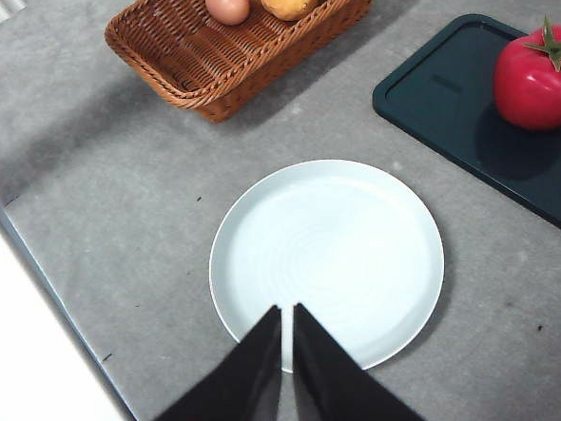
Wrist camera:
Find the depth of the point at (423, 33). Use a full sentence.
The camera's distance to the point at (423, 33) comes out to 46.6 cm.
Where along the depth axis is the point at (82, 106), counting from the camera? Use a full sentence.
Measured from the camera, the point at (82, 106) is 51.7 cm away.
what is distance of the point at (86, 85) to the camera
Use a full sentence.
Measured from the camera, the point at (86, 85) is 53.6 cm away.
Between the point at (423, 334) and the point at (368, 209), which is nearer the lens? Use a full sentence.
Weighing the point at (368, 209) against the point at (423, 334) for camera distance, the nearer is the point at (423, 334).
